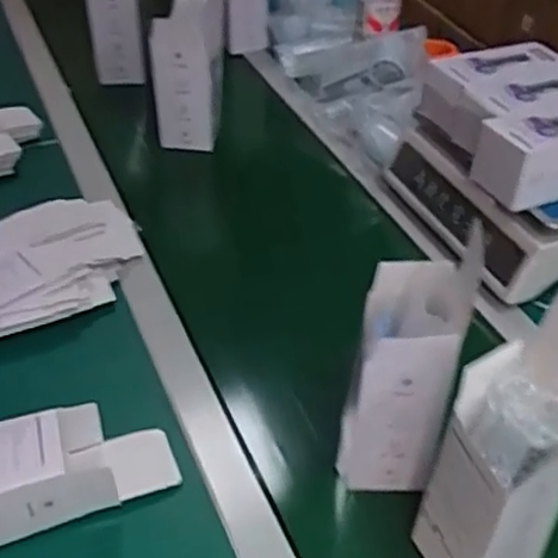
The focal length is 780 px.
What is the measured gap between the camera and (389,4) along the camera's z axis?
3.725ft

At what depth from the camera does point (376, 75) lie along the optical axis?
1.121 meters

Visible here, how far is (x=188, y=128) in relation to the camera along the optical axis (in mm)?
1058

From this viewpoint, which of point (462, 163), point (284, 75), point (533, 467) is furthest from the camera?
point (284, 75)

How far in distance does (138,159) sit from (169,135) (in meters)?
0.256

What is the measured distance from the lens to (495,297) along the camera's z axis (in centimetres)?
83.5

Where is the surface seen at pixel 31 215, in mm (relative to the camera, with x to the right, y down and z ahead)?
(-284, -73, 900)

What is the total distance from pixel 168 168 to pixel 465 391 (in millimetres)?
865

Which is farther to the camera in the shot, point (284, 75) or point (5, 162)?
point (284, 75)

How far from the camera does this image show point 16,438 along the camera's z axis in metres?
0.622

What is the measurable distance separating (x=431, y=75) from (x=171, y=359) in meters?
0.485

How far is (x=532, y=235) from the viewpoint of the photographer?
2.637 feet

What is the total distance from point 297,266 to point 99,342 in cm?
46.7

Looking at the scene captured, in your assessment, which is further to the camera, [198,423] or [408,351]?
[198,423]

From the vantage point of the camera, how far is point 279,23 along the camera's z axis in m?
1.343

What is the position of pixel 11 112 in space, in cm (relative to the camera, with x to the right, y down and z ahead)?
(-36.9, -23.0, 107.9)

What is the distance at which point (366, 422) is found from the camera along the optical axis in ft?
2.023

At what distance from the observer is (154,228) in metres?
1.392

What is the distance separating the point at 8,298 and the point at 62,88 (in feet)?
1.865

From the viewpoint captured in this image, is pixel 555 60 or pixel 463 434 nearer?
pixel 463 434

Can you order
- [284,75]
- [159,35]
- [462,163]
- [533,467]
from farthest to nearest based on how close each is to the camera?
[284,75] > [159,35] > [462,163] > [533,467]

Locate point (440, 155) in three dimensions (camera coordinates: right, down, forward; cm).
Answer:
(19.1, -14.6, 91.0)

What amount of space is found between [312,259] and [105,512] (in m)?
0.619
